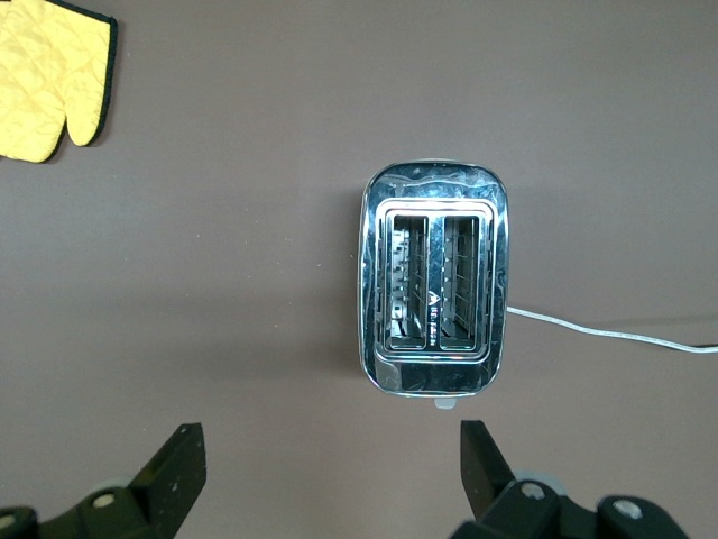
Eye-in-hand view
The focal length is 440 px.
* **the toaster seen at (434, 294) left or right of hand:** Right
* **tool tip to the toaster seen at (434, 294) along axis:** 29 centimeters
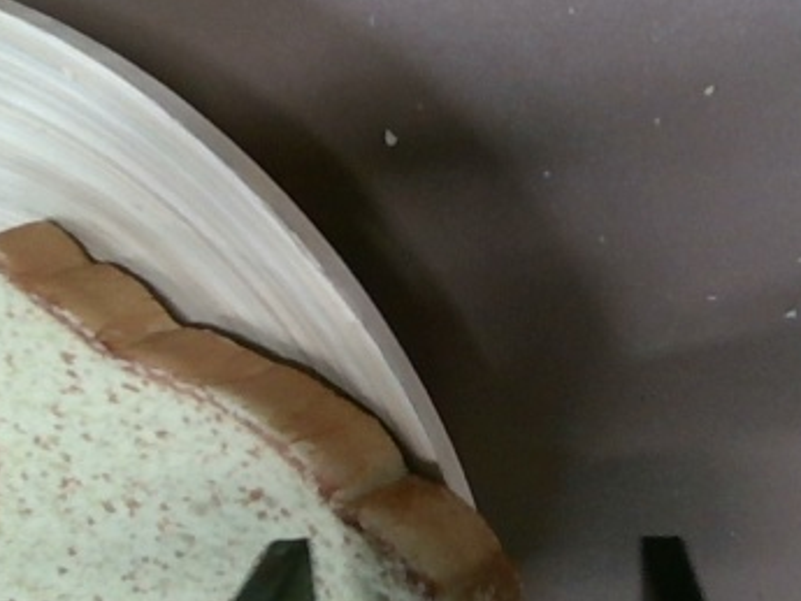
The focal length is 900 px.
* **the bread seen at (138, 435) left or right of hand:** Left
* **tool tip to the bread seen at (138, 435) along axis:** 2 centimeters
